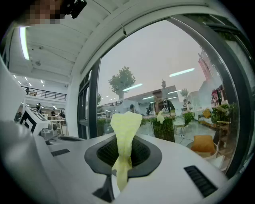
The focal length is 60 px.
> Does the surface at [77, 126] fall at a range of less than 3 m from the camera? Return a boolean.
true
> Work out how far the surface at [77, 126] is from the surface at [81, 113]. A rough figure will do.
0.5 m
> Next: the surface at [95, 54] or the surface at [81, 113], which is closer to the camera?
the surface at [95, 54]
> Depth estimate for the surface at [79, 71], please. A rough figure will do.
1.6 m
> Depth reading at the surface at [81, 116]? A rough figure will do.
1.3 m
> Pick the farther one: the surface at [94, 94] or the surface at [75, 122].
the surface at [75, 122]
> What is the distance between the surface at [75, 122] and the surface at [79, 71], measured point to point? A rough figure will do.
1.6 m
